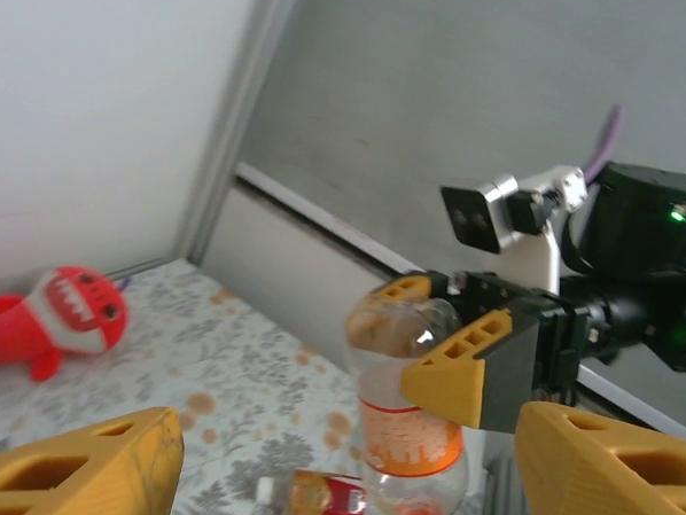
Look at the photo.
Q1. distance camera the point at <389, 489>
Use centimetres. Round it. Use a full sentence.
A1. Along the camera's viewing axis, the point at <389, 489> is 25 cm out.

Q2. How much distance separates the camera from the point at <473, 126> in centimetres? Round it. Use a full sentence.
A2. The range from the camera to the point at <473, 126> is 76 cm.

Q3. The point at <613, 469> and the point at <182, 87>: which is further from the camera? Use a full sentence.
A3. Comparing the point at <182, 87> and the point at <613, 469>, the more distant object is the point at <182, 87>.

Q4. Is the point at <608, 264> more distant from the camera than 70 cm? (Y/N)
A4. N.

